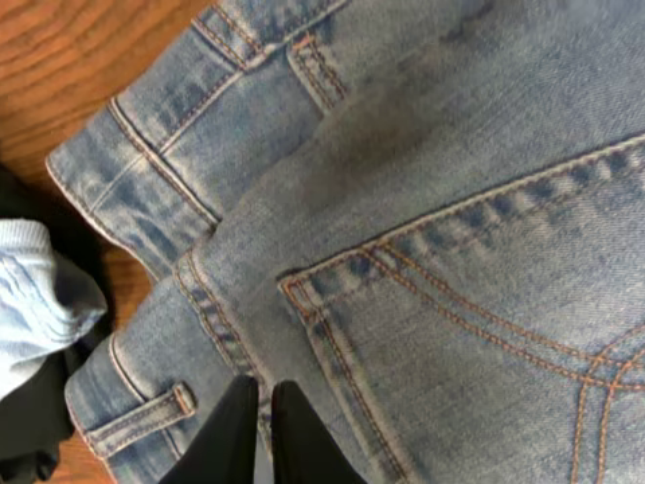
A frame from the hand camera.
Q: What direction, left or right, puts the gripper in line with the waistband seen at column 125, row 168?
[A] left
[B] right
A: [A]
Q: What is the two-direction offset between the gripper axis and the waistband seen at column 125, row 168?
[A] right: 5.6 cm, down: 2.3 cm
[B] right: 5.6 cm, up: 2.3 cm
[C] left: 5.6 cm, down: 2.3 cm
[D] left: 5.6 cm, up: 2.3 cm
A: [D]
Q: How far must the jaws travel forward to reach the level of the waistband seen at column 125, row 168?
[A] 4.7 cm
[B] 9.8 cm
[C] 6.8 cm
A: [B]
